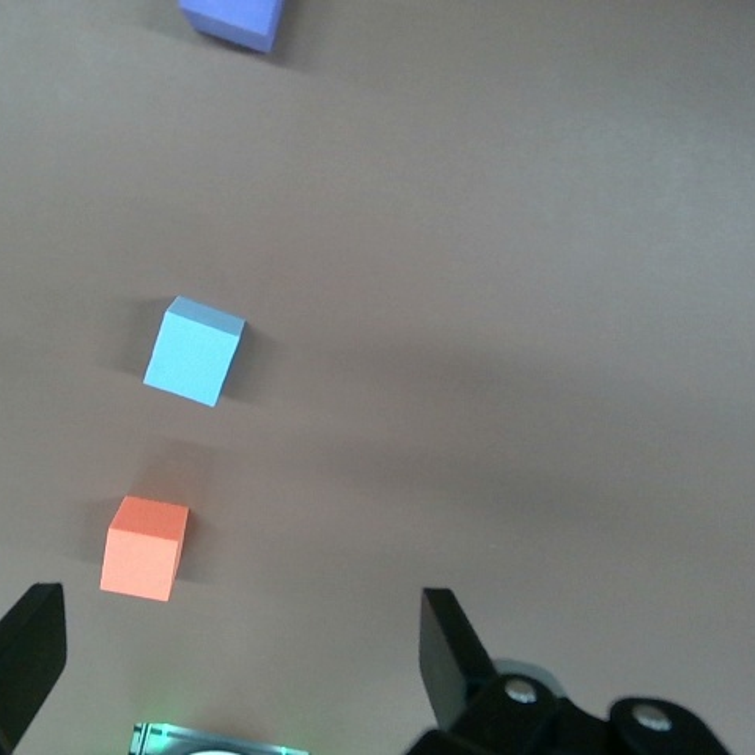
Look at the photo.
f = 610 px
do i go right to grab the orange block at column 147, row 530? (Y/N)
N

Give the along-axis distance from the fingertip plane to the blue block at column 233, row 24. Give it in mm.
roughly 264 millimeters

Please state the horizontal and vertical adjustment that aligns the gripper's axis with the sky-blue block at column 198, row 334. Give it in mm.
left: 54 millimeters / up: 59 millimeters

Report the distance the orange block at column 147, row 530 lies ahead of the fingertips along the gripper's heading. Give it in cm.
roughly 35.2 centimeters

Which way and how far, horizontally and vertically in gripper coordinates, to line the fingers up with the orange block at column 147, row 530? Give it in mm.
left: 108 millimeters / down: 112 millimeters

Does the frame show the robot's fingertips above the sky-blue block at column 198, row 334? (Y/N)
N

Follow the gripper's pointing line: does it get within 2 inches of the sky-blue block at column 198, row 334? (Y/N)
N

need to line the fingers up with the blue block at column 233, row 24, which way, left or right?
left

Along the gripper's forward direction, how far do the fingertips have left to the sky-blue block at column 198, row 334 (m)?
roughly 0.303 meters

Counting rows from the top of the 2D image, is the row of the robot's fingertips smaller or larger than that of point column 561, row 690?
smaller

